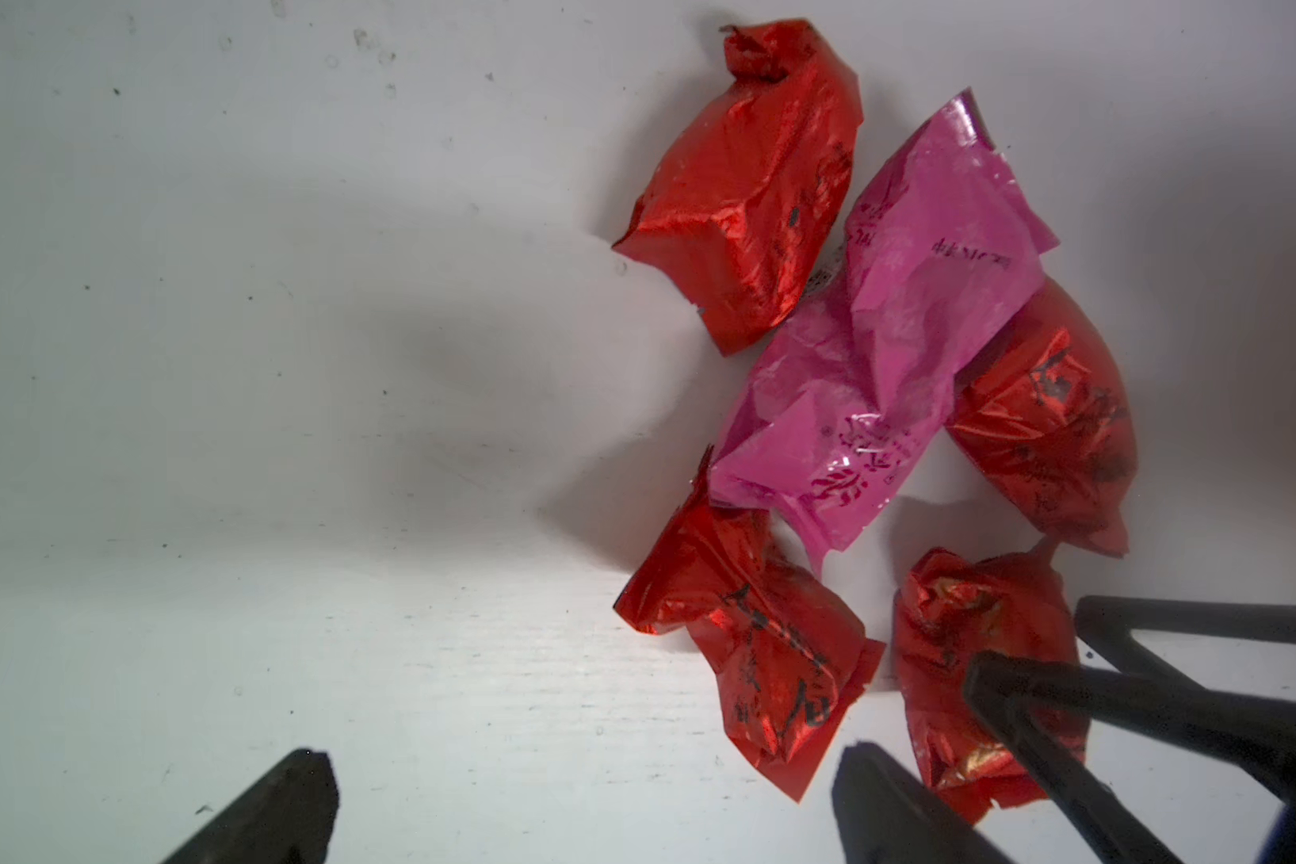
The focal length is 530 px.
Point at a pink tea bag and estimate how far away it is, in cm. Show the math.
Location: (843, 407)
Edges: (763, 508), (1005, 162)
Apparent span = √((1005 - 763)² + (508 - 162)²) = 422 px
Actual span ≈ 11.3 cm
Distance from the camera = focal length · actual span / apparent span = 530 · 11.3 / 422 = 14.2 cm
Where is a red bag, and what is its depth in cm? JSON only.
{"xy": [737, 209], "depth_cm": 14.0}
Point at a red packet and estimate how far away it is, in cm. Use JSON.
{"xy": [780, 636], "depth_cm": 13.4}
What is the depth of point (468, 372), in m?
0.160
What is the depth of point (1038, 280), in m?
0.154
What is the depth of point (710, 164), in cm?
13.9
